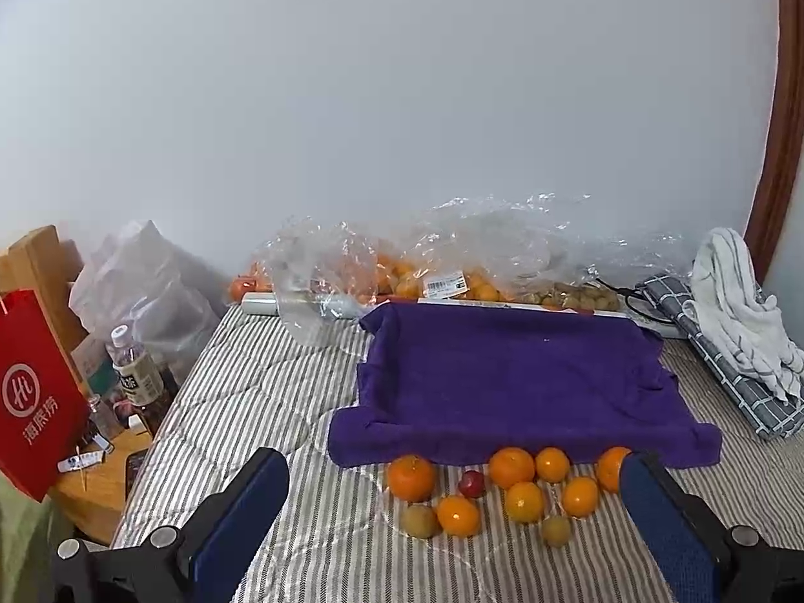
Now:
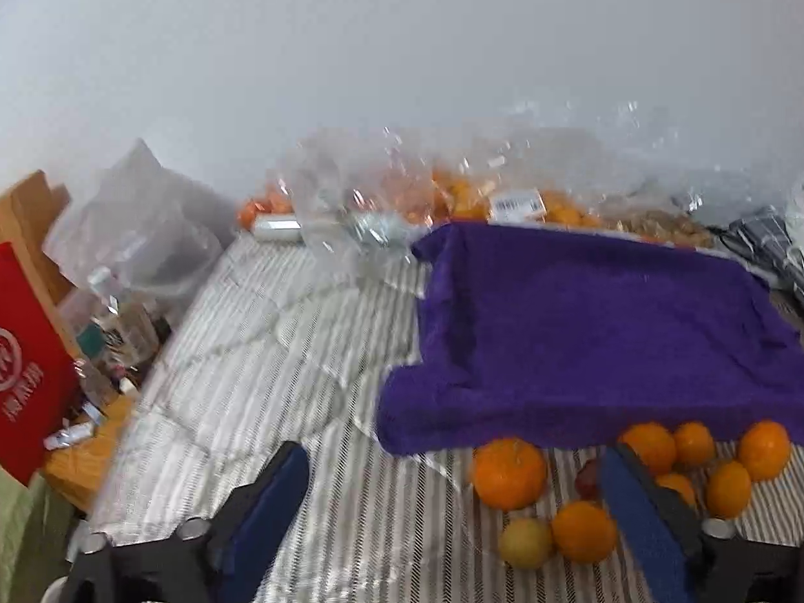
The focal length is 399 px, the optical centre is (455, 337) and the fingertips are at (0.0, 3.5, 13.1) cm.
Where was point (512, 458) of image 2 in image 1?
[411, 466]
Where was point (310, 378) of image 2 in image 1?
[285, 417]
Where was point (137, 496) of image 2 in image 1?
[158, 506]
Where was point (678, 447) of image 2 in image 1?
[536, 466]
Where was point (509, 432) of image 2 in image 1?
[413, 452]
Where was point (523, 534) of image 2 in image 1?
[415, 513]
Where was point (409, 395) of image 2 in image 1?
[348, 426]
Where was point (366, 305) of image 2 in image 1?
[326, 366]
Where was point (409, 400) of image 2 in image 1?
[348, 429]
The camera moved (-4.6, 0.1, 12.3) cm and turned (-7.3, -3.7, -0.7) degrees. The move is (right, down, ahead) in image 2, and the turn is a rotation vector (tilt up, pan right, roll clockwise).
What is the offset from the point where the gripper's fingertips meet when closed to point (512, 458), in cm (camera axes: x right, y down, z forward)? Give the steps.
In image 1: (411, 466)
Lens distortion: too large to triangulate
Depth by eye ~ 19.6 cm
Right of the camera ~ 2.9 cm
Down from the camera ~ 6.2 cm
Offset = (right, down, depth) - fingertips = (2.9, 6.2, 19.6) - (0.0, 3.5, 13.1) = (2.9, 2.7, 6.5) cm
Would closing now pinch that exact spot? no
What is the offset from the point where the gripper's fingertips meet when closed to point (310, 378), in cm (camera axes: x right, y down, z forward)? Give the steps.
In image 1: (285, 417)
Lens distortion: too large to triangulate
Depth by eye ~ 26.5 cm
Right of the camera ~ -10.2 cm
Down from the camera ~ 2.9 cm
Offset = (right, down, depth) - fingertips = (-10.2, 2.9, 26.5) - (0.0, 3.5, 13.1) = (-10.2, -0.6, 13.4) cm
Would closing now pinch that exact spot? no
